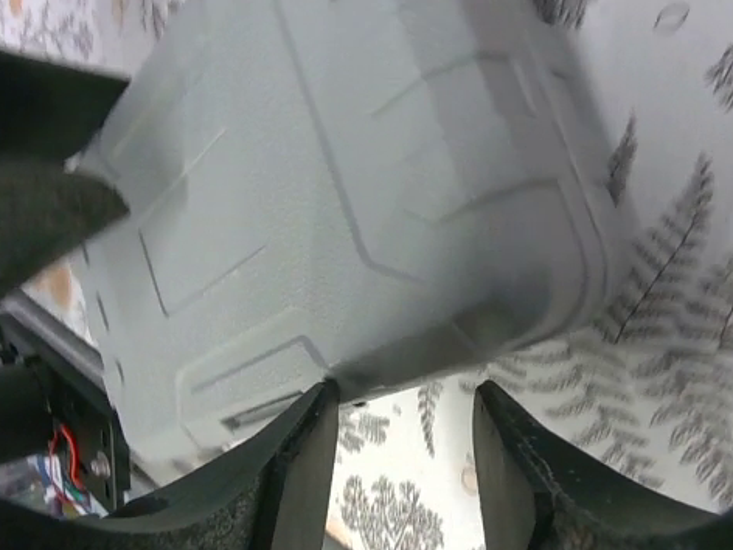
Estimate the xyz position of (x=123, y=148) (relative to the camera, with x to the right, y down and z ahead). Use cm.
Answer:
(-7.6, -3.9, 19.8)

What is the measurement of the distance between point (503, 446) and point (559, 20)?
101mm

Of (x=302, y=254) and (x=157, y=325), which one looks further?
(x=157, y=325)

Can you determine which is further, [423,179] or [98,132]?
[98,132]

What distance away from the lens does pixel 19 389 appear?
384 mm

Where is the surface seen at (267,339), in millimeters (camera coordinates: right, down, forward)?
(-25, 16, 155)

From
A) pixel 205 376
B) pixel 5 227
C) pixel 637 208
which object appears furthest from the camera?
pixel 205 376

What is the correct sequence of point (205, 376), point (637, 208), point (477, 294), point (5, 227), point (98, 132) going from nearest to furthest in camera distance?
point (477, 294)
point (637, 208)
point (5, 227)
point (205, 376)
point (98, 132)

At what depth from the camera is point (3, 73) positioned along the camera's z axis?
8.52 inches

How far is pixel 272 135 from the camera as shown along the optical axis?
0.146 meters

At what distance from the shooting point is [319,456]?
116mm

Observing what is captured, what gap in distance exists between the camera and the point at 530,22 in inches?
5.34

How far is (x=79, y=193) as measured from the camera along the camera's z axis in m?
0.157

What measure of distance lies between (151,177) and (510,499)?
0.472ft

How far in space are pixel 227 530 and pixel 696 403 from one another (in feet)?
0.359

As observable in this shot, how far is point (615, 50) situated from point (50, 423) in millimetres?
392

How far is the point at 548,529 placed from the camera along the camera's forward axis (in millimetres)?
67

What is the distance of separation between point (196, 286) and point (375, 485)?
0.303ft

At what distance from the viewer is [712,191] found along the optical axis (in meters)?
0.123

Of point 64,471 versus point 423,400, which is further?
point 64,471

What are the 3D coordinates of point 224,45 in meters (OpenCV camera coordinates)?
(-0.035, -0.056, 0.157)

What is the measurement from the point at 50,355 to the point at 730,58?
0.411 metres

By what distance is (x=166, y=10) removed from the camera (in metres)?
0.262
